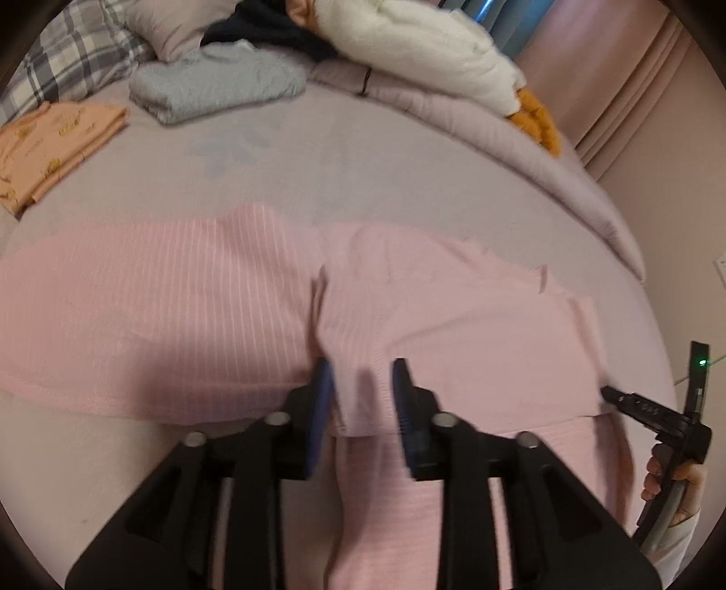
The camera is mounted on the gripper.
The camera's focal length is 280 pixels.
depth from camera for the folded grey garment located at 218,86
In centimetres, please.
23.4 centimetres
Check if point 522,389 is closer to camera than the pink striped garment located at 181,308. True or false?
false
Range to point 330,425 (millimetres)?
132 millimetres
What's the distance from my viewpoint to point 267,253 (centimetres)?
16.7 centimetres
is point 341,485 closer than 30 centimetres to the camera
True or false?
true
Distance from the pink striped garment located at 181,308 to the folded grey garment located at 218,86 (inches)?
11.6 inches
